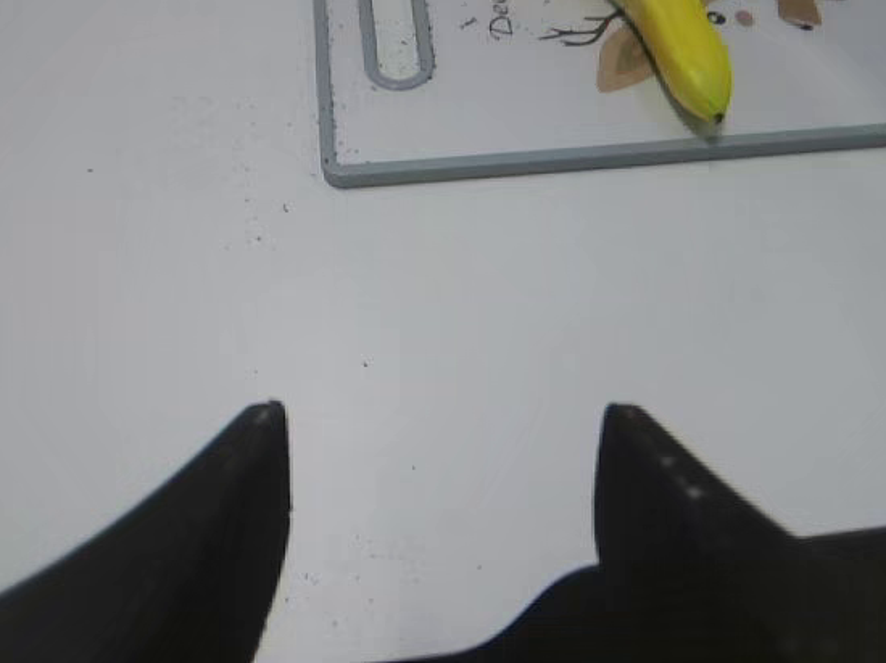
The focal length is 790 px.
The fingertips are 22.4cm off the tabletop.
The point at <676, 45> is 3.2cm above the tabletop.
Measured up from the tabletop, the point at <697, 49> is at 3.5cm.
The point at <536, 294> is 0.0cm above the tabletop.
